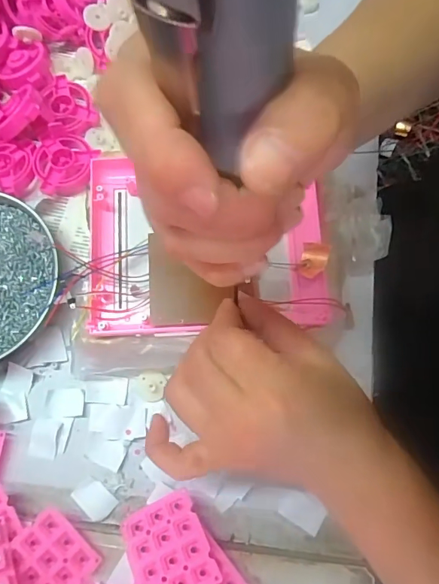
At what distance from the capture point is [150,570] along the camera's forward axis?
259mm

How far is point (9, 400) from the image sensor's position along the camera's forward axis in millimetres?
309

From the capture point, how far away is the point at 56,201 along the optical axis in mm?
352

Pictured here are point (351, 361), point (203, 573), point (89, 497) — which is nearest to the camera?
point (203, 573)

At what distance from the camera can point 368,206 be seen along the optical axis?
319mm

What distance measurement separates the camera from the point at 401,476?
0.745 ft

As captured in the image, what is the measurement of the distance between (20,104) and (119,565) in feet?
1.134

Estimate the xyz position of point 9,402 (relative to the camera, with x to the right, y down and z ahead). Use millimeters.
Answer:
(-155, 82, 309)

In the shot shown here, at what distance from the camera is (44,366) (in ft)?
1.042

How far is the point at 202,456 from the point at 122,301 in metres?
0.123

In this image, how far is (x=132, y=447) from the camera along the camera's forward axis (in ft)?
1.000

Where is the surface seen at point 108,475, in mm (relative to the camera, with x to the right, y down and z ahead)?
(-79, 132, 299)

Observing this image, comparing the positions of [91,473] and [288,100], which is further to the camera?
[91,473]

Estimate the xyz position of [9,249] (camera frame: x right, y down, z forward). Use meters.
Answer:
(-0.159, -0.032, 0.322)

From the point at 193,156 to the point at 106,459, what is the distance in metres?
0.253

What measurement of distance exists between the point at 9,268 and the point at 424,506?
12.34 inches

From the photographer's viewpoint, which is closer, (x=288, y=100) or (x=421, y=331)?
(x=288, y=100)

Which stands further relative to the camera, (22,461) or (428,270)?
(428,270)

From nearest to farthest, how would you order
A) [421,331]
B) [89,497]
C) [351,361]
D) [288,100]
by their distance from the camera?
[288,100], [89,497], [351,361], [421,331]

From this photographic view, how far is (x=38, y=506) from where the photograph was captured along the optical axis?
0.964 feet

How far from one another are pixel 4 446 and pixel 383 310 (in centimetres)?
36.0

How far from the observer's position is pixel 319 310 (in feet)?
0.965

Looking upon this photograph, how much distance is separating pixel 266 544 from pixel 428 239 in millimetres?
316
